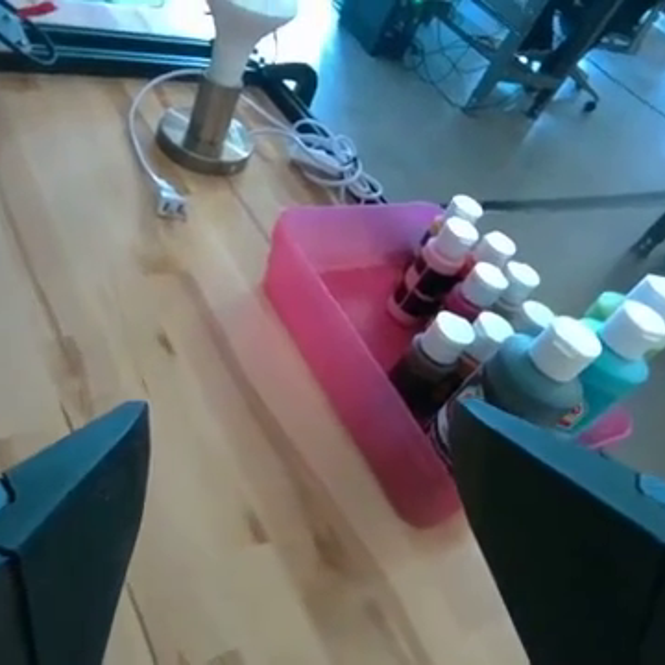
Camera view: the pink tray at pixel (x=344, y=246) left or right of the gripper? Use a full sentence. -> Relative to my fingers, the pink tray at pixel (x=344, y=246) is on my right.
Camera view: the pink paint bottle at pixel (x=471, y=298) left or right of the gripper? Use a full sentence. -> Relative to my fingers, the pink paint bottle at pixel (x=471, y=298) is on my right.
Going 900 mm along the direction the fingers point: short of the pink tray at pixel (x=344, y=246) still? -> nope
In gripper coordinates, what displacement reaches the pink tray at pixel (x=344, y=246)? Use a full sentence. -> The fingertips will meet the pink tray at pixel (x=344, y=246) after a gripper-frame move of 64 mm to the right, 64 mm down and 419 mm forward.
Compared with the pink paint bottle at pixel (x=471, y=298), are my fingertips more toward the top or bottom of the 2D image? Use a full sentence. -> The fingertips are nearer the bottom of the 2D image than the pink paint bottle at pixel (x=471, y=298).
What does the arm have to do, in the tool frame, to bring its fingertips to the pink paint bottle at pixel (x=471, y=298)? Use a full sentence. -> Using the gripper's own axes, the move from the fingertips to the pink paint bottle at pixel (x=471, y=298) is 146 mm to the right, 80 mm down and 325 mm forward.
